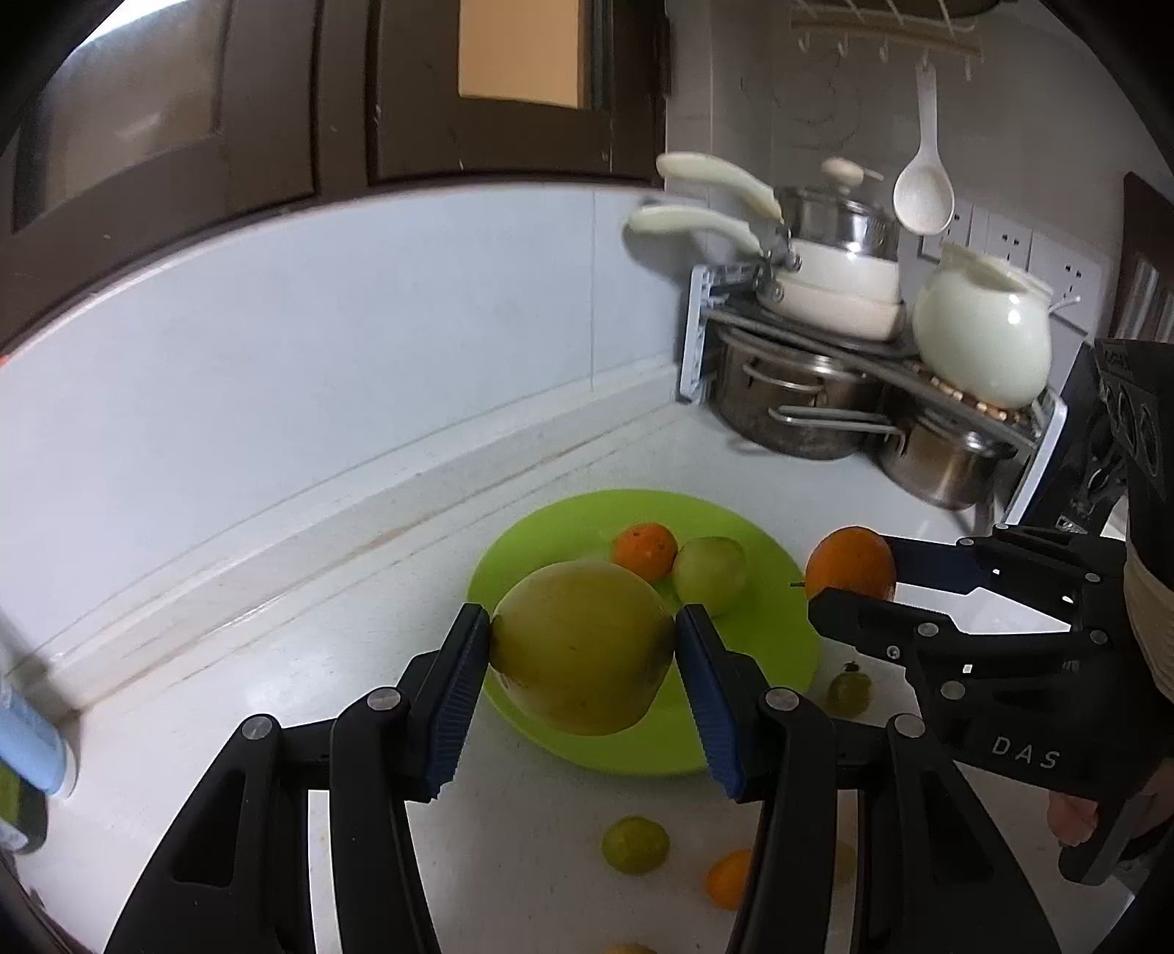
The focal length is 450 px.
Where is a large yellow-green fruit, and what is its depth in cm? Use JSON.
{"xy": [580, 646], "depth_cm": 9.7}
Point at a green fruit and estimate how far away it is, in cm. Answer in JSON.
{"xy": [710, 573], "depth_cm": 25.3}
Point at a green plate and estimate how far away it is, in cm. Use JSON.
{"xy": [558, 522], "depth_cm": 32.9}
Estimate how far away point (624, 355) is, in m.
0.46
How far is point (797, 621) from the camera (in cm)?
25.3
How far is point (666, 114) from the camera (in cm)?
39.5
